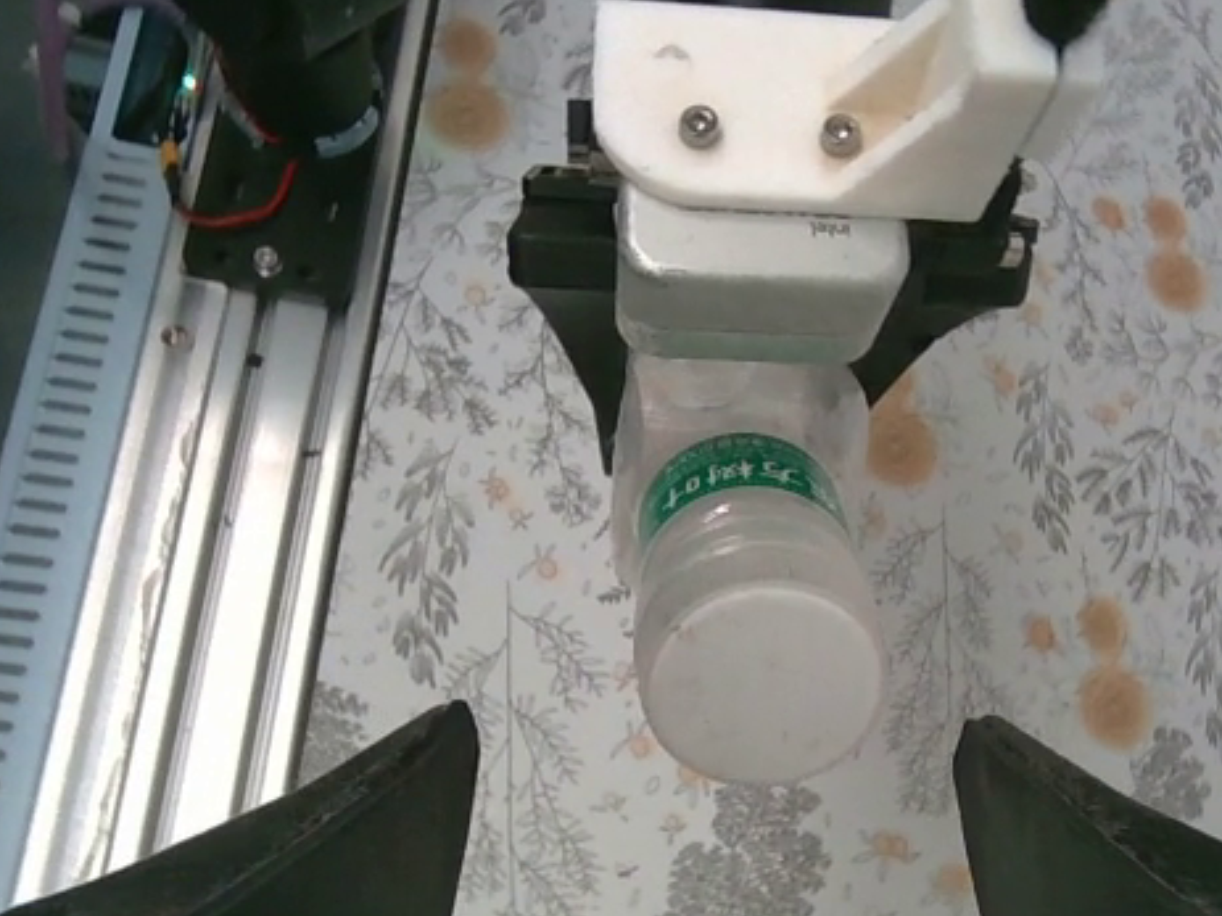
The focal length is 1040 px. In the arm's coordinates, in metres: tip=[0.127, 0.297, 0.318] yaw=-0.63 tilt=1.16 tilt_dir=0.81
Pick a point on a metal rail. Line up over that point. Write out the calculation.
Metal rail: at (141, 502)
Going straight down, the gripper lands at: (688, 749)
Offset right in the image ≈ -0.163 m
Offset up in the image ≈ 0.131 m
Image right, in the arm's axes = (cos(yaw), sin(yaw)) = (cos(-0.63), sin(-0.63)) = (0.808, -0.589)
Image up, in the arm's axes = (-sin(yaw), cos(yaw)) = (0.589, 0.808)
Move = offset right × image right + offset up × image up = -0.163 × (0.808, -0.589) + 0.131 × (0.589, 0.808) = (-0.055, 0.202) m
Target = tip + move = (0.127, 0.297) + (-0.055, 0.202) = (0.072, 0.499) m
Length of the move = √((-0.055)² + 0.202²) = 0.209 m
Lined up already (within 0.02 m)? 0.209 ≥ 0.02, so no
